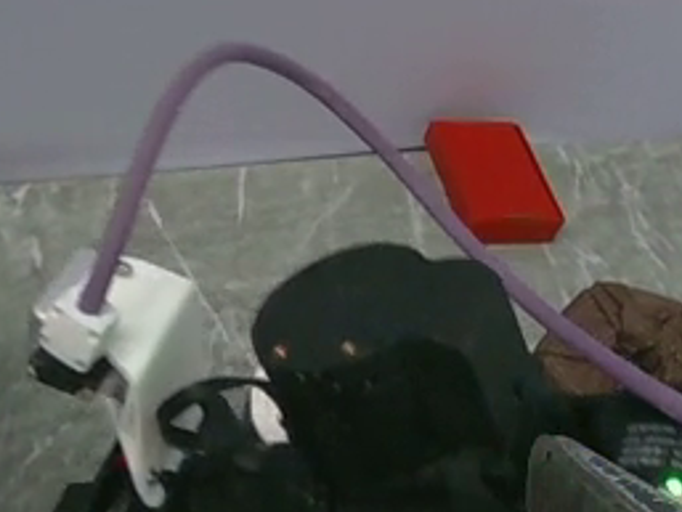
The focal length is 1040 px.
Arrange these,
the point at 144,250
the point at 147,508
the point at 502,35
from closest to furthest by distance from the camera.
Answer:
the point at 147,508 → the point at 144,250 → the point at 502,35

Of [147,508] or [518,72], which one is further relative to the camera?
[518,72]

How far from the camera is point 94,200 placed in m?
0.808

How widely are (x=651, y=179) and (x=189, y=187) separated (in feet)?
1.444

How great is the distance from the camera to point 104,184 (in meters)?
0.823

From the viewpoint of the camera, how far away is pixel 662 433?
0.998 ft

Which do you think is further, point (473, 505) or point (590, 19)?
point (590, 19)

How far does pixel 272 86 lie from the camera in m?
0.839

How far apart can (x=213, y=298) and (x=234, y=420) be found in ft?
1.283

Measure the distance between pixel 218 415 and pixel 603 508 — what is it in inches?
10.76

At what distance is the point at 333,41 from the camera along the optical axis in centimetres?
83.1

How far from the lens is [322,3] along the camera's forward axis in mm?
802

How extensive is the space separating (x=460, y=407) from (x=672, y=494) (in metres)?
0.064

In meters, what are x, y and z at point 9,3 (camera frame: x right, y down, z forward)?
(-0.228, -0.173, 0.713)

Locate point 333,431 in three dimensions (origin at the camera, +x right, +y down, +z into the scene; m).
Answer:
(-0.002, 0.050, 0.293)

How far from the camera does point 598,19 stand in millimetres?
904

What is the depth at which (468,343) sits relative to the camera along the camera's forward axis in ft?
0.911

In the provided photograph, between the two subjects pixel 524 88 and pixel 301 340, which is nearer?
pixel 301 340

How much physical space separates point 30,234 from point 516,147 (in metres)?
0.426

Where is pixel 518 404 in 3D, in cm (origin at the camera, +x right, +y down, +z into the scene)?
(5.0, 4.3, 29.8)

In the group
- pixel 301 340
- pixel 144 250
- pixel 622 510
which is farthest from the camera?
pixel 144 250

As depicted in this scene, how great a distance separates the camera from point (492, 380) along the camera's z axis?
0.940ft

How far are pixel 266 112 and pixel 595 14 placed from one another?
0.945 ft
